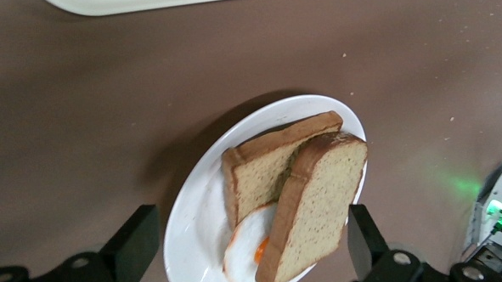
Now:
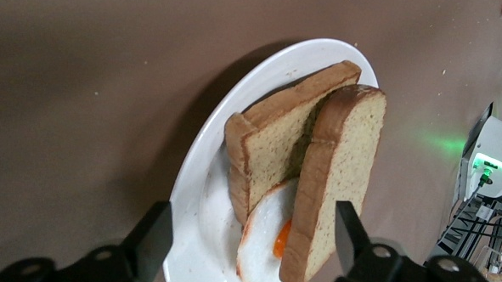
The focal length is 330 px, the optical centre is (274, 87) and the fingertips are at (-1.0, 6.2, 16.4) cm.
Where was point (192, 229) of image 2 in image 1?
[190, 230]
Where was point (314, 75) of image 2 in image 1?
[302, 121]
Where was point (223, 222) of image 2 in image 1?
[218, 228]
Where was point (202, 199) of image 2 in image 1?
[201, 207]
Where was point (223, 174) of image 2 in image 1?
[221, 191]
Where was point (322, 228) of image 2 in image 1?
[293, 245]
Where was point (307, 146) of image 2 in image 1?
[287, 178]
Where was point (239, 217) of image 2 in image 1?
[231, 225]
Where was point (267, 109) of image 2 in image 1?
[255, 147]
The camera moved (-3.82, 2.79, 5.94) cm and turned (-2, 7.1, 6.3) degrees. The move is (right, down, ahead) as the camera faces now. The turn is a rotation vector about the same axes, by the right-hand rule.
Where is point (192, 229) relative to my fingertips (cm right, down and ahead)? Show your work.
Same point in image 1: (190, 230)
Lens distortion: small
Corrected for the turn = (190, 230) rotated by (2, -7.1, -6.3) degrees = (163, 232)
Parallax in x = 163 - 192 = -29 px
Pixels from centre = 163 - 274 = -111 px
Depth = (focal length * move right - pixels from centre * move ahead) / parallax = (330 * (-3.82) - (-111) * 5.94) / (-29) = (-1260.6 - (-659.34)) / (-29) = -601.26 / (-29) = 20.7 cm
Right of the camera = (x - centre x) * depth / focal length = (192 - 274) * 20.7 / 330 = -5.1 cm
Down from the camera = (y - centre y) * depth / focal length = (229 - 87) * 20.7 / 330 = 8.9 cm
From the fingertips = (right, down, depth) - fingertips = (-5.1, 8.9, 20.7) - (-1.0, 6.2, 16.4) = (-4.1, 2.7, 4.3) cm
Between the fingers? no
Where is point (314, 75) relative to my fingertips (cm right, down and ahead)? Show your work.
Same point in image 1: (302, 121)
Lens distortion: small
Corrected for the turn = (302, 121) rotated by (2, -7.1, -6.3) degrees = (264, 108)
Parallax in x = 264 - 314 = -50 px
Pixels from centre = 264 - 274 = -10 px
Depth = (focal length * move right - pixels from centre * move ahead) / parallax = (330 * (-3.82) - (-10) * 5.94) / (-50) = (-1260.6 - (-59.4)) / (-50) = -1201.2 / (-50) = 24.0 cm
Right of the camera = (x - centre x) * depth / focal length = (314 - 274) * 24.0 / 330 = 2.9 cm
Down from the camera = (y - centre y) * depth / focal length = (75 - 87) * 24.0 / 330 = -0.9 cm
From the fingertips = (right, down, depth) - fingertips = (2.9, -0.9, 24.0) - (-1.0, 6.2, 16.4) = (3.9, -7.1, 7.6) cm
Between the fingers? no
